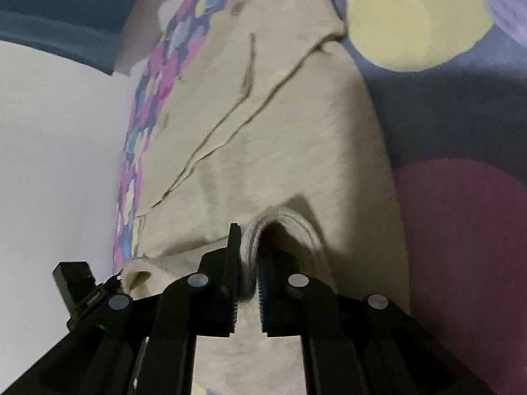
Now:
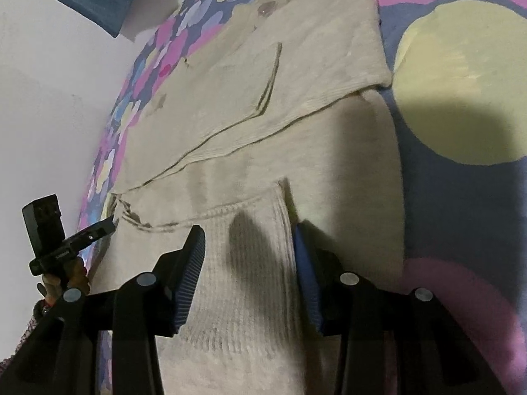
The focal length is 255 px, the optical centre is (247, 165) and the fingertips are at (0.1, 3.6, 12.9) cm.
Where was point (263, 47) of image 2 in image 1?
[240, 41]
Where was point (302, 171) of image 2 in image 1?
[289, 129]
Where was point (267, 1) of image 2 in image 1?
[236, 3]
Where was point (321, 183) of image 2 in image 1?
[306, 132]
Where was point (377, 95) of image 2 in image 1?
[336, 44]
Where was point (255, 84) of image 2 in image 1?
[238, 73]
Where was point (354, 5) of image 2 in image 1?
out of view
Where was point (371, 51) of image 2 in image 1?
[322, 10]
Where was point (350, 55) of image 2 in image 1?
[307, 19]
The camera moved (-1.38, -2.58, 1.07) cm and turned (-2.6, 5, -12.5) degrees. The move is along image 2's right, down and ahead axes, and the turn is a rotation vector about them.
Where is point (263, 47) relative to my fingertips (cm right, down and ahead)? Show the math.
In image 1: (240, 41)
Lens distortion: too large to triangulate
Estimated depth ≈ 21.1 cm
Right of the camera ≈ 1.4 cm
Down from the camera ≈ -10.6 cm
From the fingertips = (right, down, depth) - fingertips = (1.4, -10.6, 21.1) - (0.1, 3.6, 12.9) = (1.3, -14.2, 8.2) cm
Would closing now pinch that exact spot? no
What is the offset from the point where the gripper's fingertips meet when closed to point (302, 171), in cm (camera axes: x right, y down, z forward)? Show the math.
In image 1: (289, 129)
Lens distortion: small
Corrected for the turn = (289, 129) rotated by (2.6, -5, 12.5) degrees = (275, 125)
Shift in y = 125 - 171 = -46 px
Pixels from centre = 125 - 165 = -40 px
Depth = (focal length · move down - pixels from centre · move ahead) / shift = (255 · (-2.58) - (-40) · 1.07) / (-46) = (-657.9 - (-42.8)) / (-46) = -615.1 / (-46) = 13.4 cm
Right of the camera = (x - centre x) · depth / focal length = (302 - 247) · 13.4 / 255 = 2.9 cm
Down from the camera = (y - centre y) · depth / focal length = (171 - 165) · 13.4 / 255 = 0.3 cm
From the fingertips = (right, down, depth) - fingertips = (2.9, 0.3, 13.4) - (0.1, 3.6, 12.9) = (2.8, -3.3, 0.5) cm
Would closing now pinch that exact spot? no
